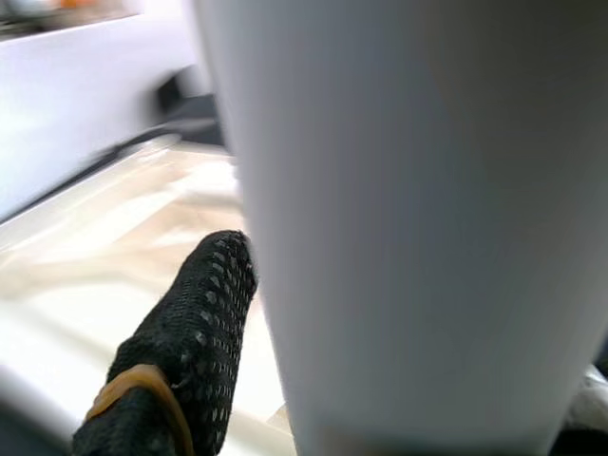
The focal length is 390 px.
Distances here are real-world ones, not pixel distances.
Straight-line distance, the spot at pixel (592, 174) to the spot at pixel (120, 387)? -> Around 72 mm.
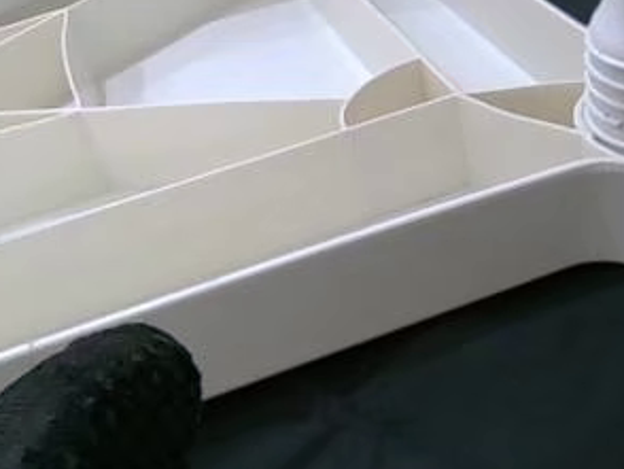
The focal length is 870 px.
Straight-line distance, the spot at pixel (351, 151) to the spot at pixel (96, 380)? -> Around 187 mm.
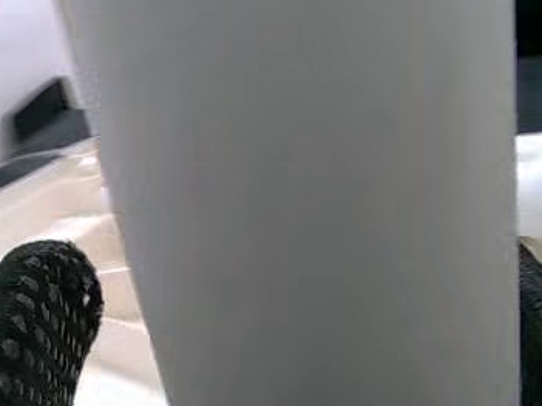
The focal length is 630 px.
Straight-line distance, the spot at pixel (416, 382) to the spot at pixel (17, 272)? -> Around 52 mm.
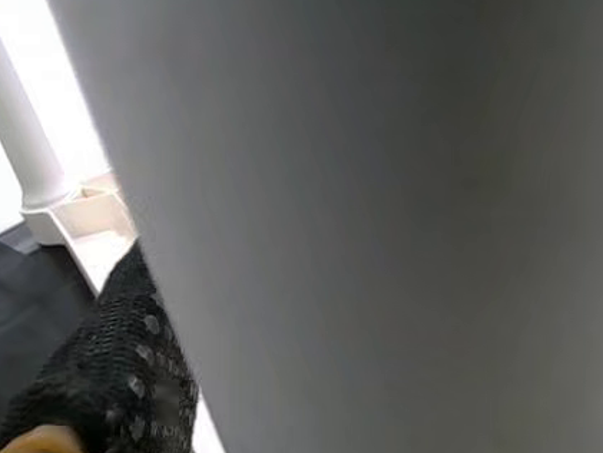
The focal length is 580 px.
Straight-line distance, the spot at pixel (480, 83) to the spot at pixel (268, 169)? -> Around 17 mm.
